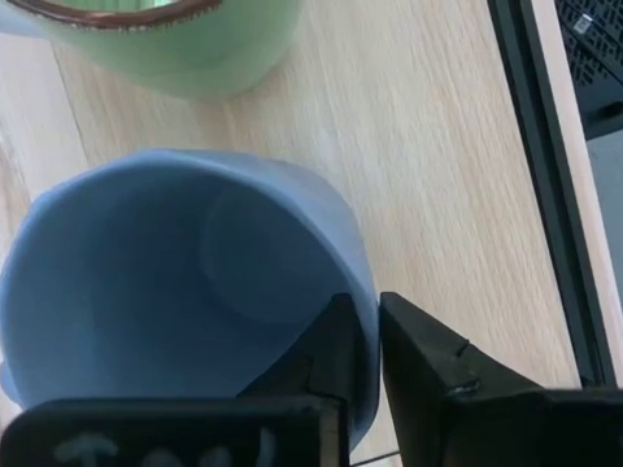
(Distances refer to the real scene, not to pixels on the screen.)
Q: Give me the direct distance from the spot at pixel (563, 143) to the spot at pixel (575, 315). Answer in a sentence.
A: A straight line from the spot at pixel (563, 143) to the spot at pixel (575, 315) would be 8.8 centimetres long.
Q: I wonder if the spot at pixel (22, 96) is further away from the camera than the spot at pixel (535, 441).
A: yes
Q: Can you tell how far the spot at pixel (575, 315) is from the camera? Answer in a sentence.
A: From the viewpoint of this photo, the spot at pixel (575, 315) is 20.8 centimetres away.
Q: How far from the spot at pixel (601, 337) is the spot at pixel (382, 184)? Answer in a sentence.
A: The actual distance between the spot at pixel (382, 184) and the spot at pixel (601, 337) is close to 14.1 centimetres.
Q: Estimate how far the spot at pixel (535, 441) lies from the spot at pixel (550, 167) in the physical scene. Answer in a sentence.
A: The distance from the spot at pixel (550, 167) to the spot at pixel (535, 441) is 20.2 centimetres.
Q: In this picture, how far from the camera is the spot at pixel (563, 143)? Answer in a sentence.
A: The range from the camera to the spot at pixel (563, 143) is 21.2 centimetres.
Q: Range to the spot at pixel (601, 337)? Answer in a sentence.
A: The spot at pixel (601, 337) lies at roughly 21.4 centimetres from the camera.
Q: What depth would a depth sensor at the camera report for the spot at pixel (382, 184)? Answer in a sentence.
A: Along the camera's viewing axis, the spot at pixel (382, 184) is 19.9 centimetres out.
